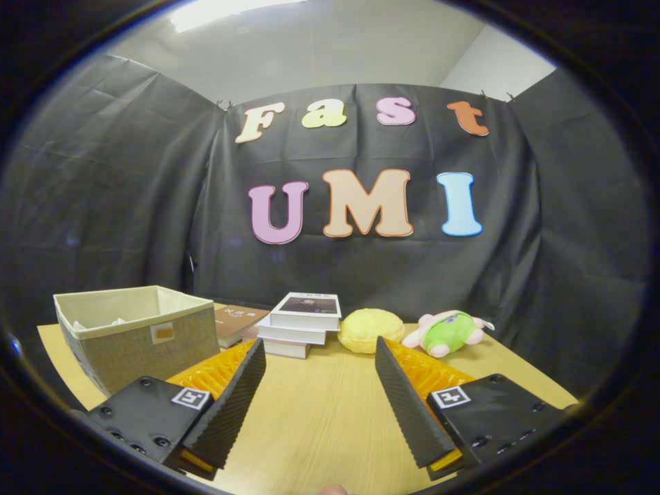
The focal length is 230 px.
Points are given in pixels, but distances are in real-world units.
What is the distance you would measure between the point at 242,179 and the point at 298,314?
3.038ft

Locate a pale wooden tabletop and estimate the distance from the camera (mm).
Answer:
(321, 412), 255 mm

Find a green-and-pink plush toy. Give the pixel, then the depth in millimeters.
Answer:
(449,331), 404 millimeters

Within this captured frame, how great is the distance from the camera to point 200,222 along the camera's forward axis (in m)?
1.084

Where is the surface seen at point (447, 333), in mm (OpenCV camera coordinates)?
(254, 209, 403)

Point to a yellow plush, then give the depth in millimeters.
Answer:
(370,330), 468 millimeters

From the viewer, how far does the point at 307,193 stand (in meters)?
0.983

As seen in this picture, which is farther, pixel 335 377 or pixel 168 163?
pixel 168 163

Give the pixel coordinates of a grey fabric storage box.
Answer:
(136, 337)

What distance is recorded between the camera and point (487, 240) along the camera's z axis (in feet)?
2.391

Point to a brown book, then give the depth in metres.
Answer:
(238, 321), 0.561 metres

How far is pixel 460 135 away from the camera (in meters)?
0.793

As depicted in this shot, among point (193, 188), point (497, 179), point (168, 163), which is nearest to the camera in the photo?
point (497, 179)

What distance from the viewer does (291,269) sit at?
3.212 feet

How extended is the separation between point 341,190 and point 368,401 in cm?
87.2

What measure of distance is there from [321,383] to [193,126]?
158.5 centimetres

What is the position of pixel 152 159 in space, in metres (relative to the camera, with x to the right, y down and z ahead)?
(-0.890, -0.523, 0.785)

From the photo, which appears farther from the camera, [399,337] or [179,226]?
[179,226]

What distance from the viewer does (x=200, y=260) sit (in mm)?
1041

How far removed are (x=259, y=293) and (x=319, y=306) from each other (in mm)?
532

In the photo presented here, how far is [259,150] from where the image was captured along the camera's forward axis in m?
1.084

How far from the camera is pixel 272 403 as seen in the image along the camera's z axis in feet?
0.859
